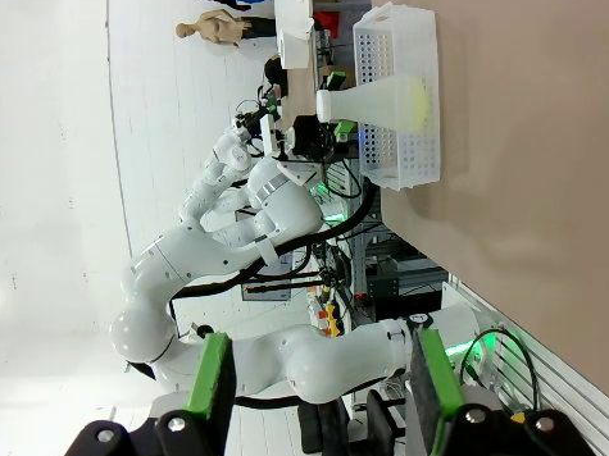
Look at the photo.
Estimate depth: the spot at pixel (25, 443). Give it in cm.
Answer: 314.7
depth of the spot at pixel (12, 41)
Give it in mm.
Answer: 3950
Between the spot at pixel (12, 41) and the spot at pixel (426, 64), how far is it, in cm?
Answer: 496.7
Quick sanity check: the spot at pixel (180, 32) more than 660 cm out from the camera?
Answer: No
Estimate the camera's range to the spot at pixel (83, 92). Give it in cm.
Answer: 436.0
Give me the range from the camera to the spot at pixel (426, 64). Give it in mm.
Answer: 650
